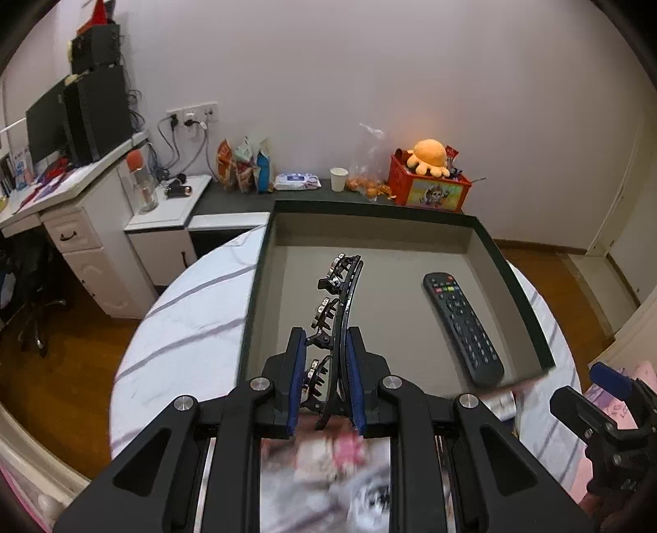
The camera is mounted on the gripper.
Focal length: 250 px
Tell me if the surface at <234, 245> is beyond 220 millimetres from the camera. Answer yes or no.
Yes.
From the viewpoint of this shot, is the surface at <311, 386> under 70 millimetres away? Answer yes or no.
No.
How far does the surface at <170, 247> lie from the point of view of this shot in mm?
876 millimetres.
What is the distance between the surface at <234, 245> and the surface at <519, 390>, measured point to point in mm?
371 millimetres.
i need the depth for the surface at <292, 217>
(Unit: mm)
307 millimetres.
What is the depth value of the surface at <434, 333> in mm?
240 millimetres.
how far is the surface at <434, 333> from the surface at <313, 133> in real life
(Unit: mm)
991 millimetres.
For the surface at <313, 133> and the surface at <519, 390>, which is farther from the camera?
The surface at <313, 133>.
